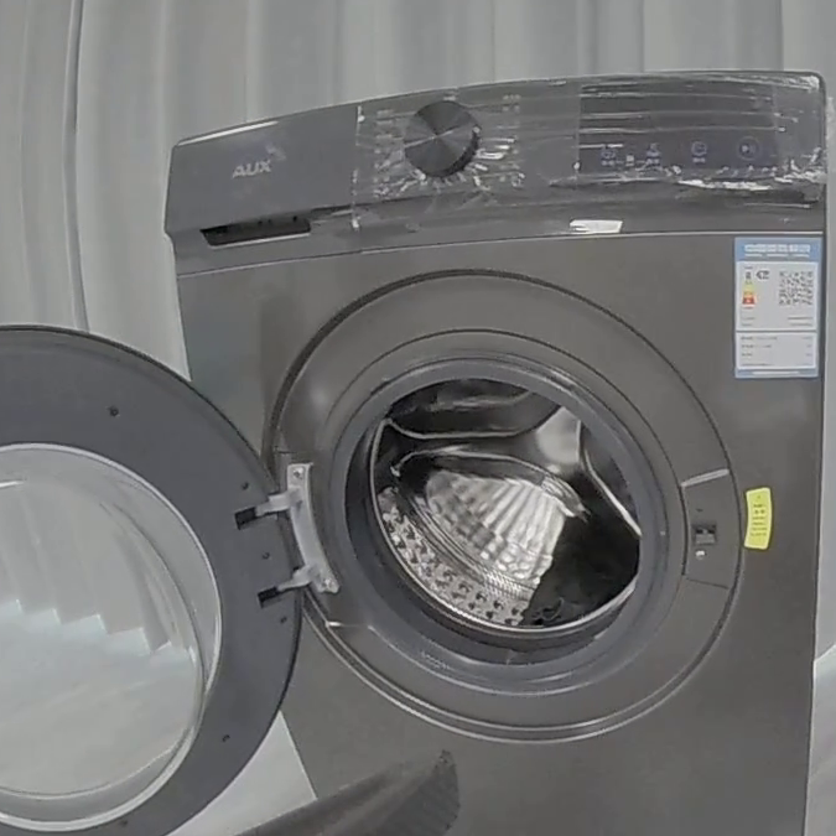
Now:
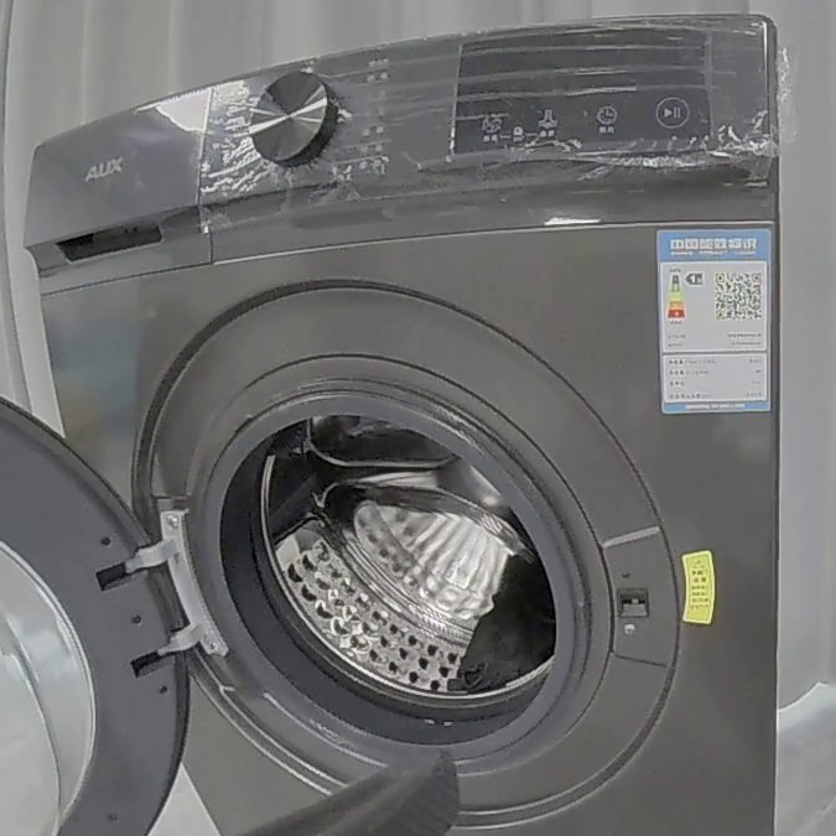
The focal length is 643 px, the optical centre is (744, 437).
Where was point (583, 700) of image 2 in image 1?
[657, 618]
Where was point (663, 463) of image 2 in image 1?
[734, 417]
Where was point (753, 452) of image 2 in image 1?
[806, 411]
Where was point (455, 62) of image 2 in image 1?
[576, 101]
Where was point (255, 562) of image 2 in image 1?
[364, 512]
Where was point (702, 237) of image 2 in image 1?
[769, 242]
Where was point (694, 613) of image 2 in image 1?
[753, 540]
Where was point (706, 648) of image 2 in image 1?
[762, 569]
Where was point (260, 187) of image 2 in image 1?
[409, 192]
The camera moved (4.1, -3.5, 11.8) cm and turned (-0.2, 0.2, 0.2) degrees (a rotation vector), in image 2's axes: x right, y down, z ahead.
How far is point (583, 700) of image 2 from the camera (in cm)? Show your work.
Match in image 1: (657, 618)
Lens distortion: too large to triangulate
Estimated depth ≈ 46.4 cm
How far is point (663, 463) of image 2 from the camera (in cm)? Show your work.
Match in image 1: (734, 417)
Lens distortion: small
With the camera's turn undone = (734, 417) rotated by (0.2, -0.2, -0.2) degrees = (732, 415)
Parallax in x = 732 - 663 = 69 px
Pixels from centre = 732 - 744 = -12 px
Depth = (focal length * move right - pixels from centre * move ahead) / parallax = (643 * 4.1 - (-12) * 11.8) / 69 = (2636.3 - (-141.6)) / 69 = 2777.9 / 69 = 40.3 cm
